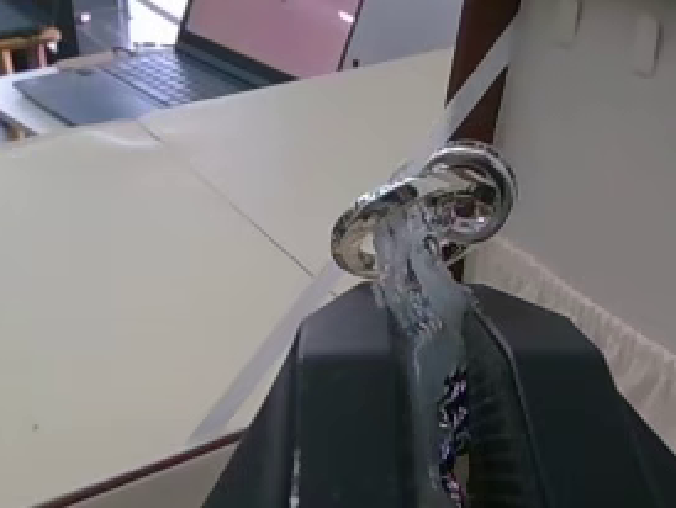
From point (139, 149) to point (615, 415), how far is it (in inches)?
25.13

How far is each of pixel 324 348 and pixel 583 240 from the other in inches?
9.31

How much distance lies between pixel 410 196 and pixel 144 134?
63.5cm

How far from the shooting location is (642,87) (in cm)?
27.8

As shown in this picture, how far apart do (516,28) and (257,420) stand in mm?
265

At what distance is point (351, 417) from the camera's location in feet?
0.230

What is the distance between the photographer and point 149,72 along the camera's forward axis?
120.2cm

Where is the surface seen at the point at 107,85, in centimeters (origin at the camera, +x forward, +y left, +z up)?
(116.8, 28.2, 20.4)

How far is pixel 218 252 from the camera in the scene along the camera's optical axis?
55.3 cm

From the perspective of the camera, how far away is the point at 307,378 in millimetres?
75

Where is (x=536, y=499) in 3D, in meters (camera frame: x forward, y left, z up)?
(0.067, -0.014, -0.017)

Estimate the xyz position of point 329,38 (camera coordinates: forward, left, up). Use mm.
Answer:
(1102, 12, 246)

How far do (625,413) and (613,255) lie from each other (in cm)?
22.7

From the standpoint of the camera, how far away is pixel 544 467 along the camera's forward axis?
0.224ft

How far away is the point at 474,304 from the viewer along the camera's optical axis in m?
0.092

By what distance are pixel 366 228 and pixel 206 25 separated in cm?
118.8

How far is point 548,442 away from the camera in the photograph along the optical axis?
2.76 inches

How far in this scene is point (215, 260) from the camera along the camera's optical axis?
54.8cm
